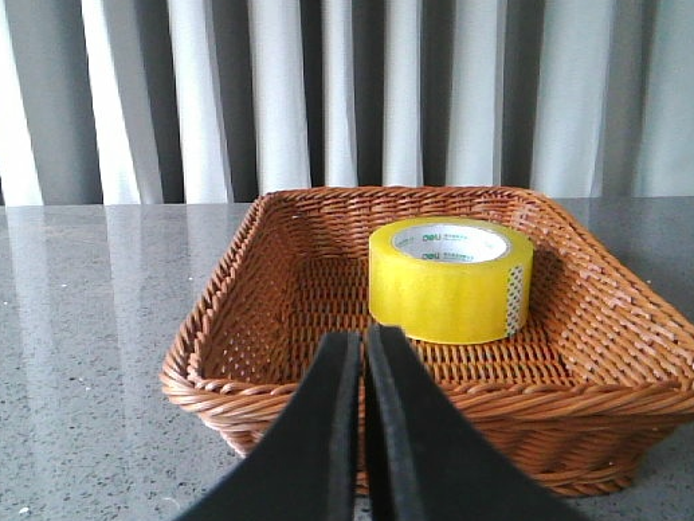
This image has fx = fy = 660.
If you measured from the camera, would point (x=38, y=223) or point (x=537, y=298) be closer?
Point (x=537, y=298) is the nearer one.
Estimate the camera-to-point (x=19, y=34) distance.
Looks like 0.729 metres.
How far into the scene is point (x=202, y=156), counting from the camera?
Depth: 0.784 metres.
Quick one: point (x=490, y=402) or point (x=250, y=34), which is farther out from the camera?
I think point (x=250, y=34).
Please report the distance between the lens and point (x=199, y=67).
I'd estimate 0.748 metres.
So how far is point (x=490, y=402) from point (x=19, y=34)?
Just about 0.698 metres.
